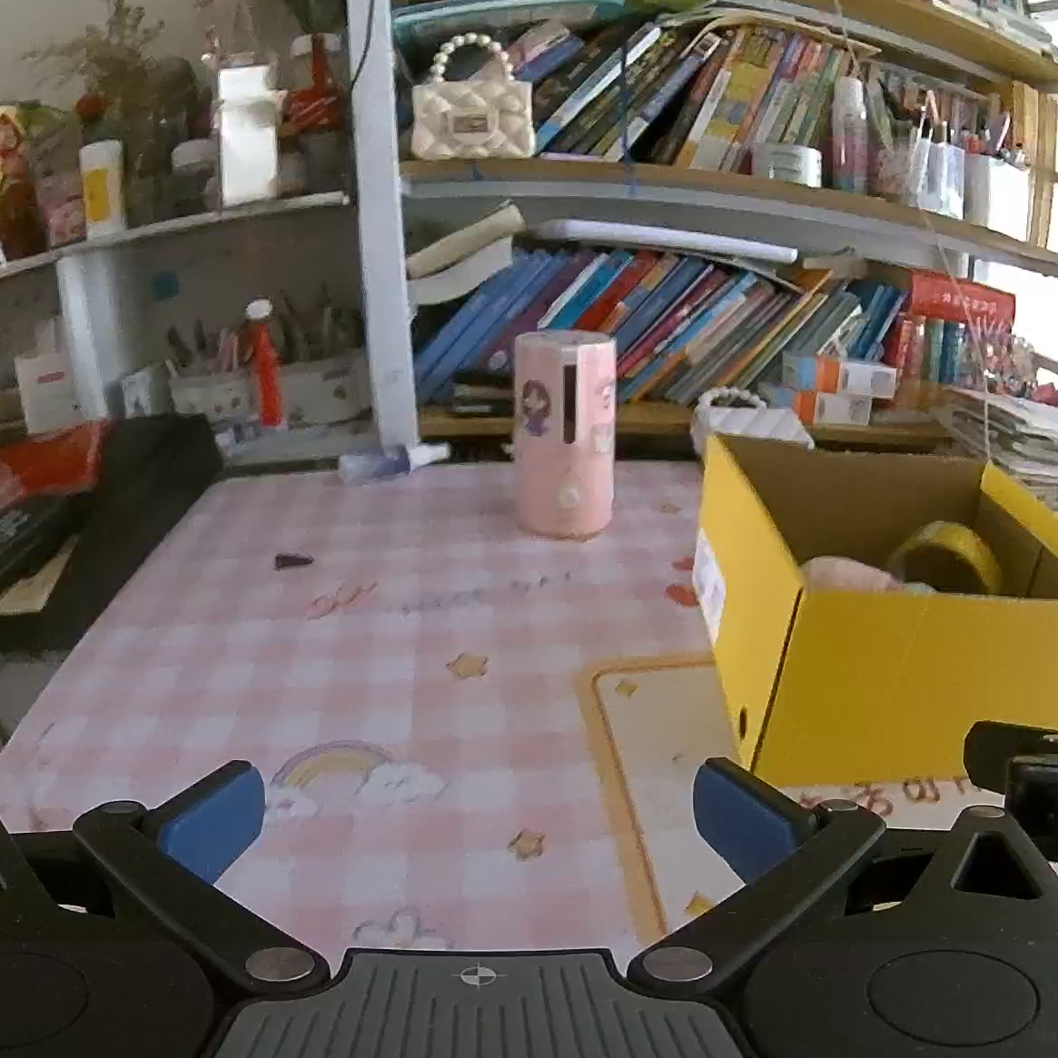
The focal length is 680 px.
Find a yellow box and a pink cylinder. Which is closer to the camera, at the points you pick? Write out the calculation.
Yellow box: at (844, 687), depth ≈ 27.9 cm
Pink cylinder: at (561, 370), depth ≈ 49.0 cm
Compare the depths: 27.9 < 49.0
Closer: yellow box
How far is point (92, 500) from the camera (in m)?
0.579
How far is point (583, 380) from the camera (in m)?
0.496
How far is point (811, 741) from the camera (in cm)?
29.9
